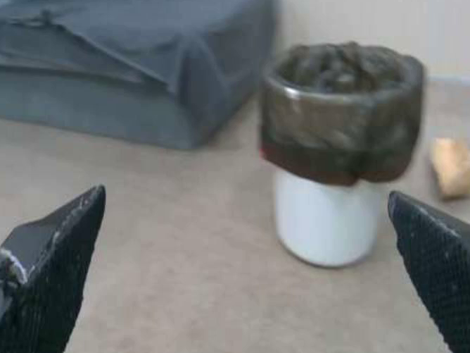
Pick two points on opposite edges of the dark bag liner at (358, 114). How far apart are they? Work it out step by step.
Physical size ≈ 24.8 cm
Opposite edges: (261, 105), (420, 121)
Size in the image = √((420 - 261)² + (121 - 105)²) = 160 px
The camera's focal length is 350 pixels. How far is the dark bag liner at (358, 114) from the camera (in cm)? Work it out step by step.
Distance from the camera = focal length · physical size / size in the image = 350 · 24.8 / 160 = 54.2 cm
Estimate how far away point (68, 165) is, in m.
1.065
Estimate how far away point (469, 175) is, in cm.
74.8
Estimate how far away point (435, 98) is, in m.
1.202
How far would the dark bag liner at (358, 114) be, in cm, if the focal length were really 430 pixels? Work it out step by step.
Distance from the camera = focal length · physical size / size in the image = 430 · 24.8 / 160 = 66.7 cm
